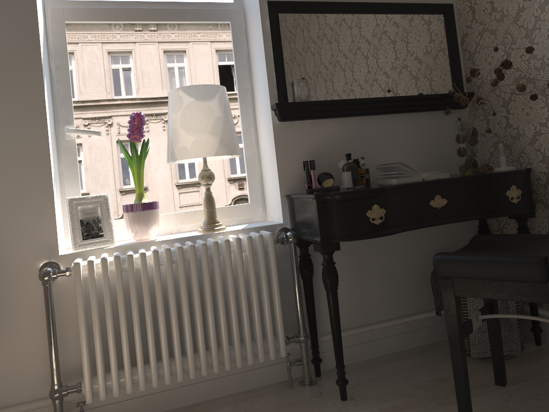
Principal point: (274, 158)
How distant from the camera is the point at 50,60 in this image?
85.5 inches

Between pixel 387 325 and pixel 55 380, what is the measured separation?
4.79 feet

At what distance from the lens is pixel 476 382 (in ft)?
6.25

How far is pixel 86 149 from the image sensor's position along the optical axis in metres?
2.18

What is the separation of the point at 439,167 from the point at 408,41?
0.67 metres

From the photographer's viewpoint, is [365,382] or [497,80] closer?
[365,382]

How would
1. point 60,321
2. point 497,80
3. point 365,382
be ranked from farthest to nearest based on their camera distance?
point 497,80 > point 365,382 > point 60,321

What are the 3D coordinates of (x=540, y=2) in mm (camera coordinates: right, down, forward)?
(1171, -685, 2086)

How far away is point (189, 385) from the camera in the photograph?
1984mm

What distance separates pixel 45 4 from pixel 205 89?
2.85 ft

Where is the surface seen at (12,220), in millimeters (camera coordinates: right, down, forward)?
(-1019, 242, 1837)

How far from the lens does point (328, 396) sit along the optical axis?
6.32 feet

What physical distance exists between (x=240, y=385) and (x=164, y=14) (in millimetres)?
1761

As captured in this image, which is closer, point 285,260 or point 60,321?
point 60,321

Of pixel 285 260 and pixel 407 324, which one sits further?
pixel 407 324

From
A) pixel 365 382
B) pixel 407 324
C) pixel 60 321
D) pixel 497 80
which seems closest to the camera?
pixel 60 321

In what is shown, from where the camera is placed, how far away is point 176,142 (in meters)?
2.05

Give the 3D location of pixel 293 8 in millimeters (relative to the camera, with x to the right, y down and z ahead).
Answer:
(91, -718, 2266)

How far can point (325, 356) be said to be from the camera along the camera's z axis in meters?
2.18

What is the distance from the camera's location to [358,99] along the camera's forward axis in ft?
7.47

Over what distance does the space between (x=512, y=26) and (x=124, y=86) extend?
1864mm

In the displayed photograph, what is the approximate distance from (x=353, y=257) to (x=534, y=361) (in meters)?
0.87

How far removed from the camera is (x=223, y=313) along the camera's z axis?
190 cm
